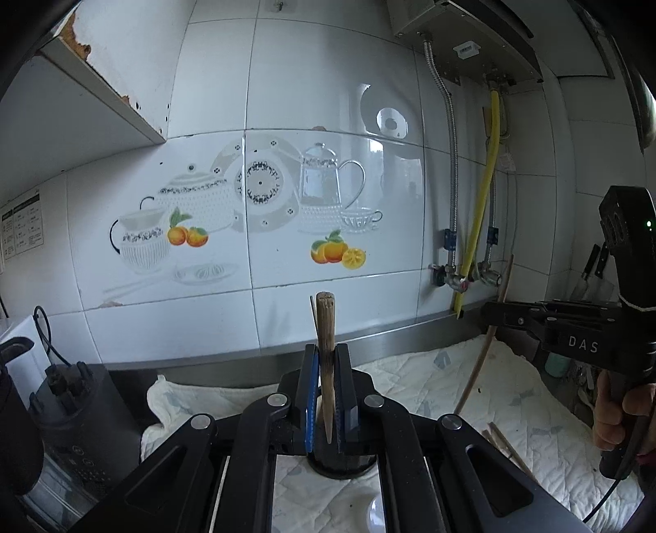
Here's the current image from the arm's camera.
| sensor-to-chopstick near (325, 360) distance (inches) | 4.8 |
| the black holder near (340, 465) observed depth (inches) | 11.0 |
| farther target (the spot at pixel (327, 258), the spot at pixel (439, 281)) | spot at pixel (439, 281) |
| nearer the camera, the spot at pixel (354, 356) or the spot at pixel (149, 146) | spot at pixel (149, 146) |
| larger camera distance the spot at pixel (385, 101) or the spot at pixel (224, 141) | spot at pixel (385, 101) |
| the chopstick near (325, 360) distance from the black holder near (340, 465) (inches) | 10.2 |
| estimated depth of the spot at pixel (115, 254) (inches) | 11.5 |
